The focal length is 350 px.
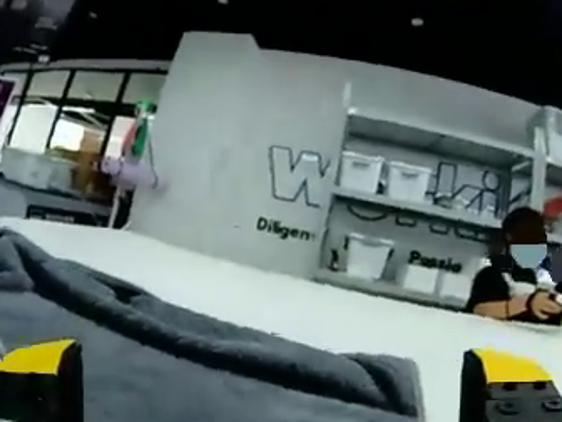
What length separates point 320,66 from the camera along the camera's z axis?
306.3 cm

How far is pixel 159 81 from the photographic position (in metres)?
3.952

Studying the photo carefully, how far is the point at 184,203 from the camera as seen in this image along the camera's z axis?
3.007m

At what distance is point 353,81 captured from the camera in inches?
118.63

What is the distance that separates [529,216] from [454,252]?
4.784ft

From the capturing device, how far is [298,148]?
300.9 centimetres

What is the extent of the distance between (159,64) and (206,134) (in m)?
1.628

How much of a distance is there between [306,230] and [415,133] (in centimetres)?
117.1

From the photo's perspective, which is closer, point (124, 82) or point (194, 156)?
point (194, 156)

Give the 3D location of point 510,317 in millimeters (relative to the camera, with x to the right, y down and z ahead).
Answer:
(808, 382, 1016)

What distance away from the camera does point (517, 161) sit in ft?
7.753

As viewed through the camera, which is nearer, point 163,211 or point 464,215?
point 464,215

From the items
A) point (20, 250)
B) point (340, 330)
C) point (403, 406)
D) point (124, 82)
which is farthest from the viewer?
point (124, 82)

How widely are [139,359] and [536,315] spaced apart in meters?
1.229

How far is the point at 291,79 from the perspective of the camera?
308.1cm

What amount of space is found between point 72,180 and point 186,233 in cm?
115.5

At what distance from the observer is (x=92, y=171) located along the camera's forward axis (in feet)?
9.234

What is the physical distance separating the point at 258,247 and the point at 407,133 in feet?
4.953

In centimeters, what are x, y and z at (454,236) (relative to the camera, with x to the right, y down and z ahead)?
(144.5, 23.0, 270.9)

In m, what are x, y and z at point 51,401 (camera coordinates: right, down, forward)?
(-0.059, 0.051, 0.068)

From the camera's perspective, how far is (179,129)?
3049 millimetres

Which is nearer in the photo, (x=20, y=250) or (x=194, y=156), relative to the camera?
(x=20, y=250)

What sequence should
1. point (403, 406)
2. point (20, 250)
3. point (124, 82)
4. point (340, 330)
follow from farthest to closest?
point (124, 82), point (340, 330), point (20, 250), point (403, 406)
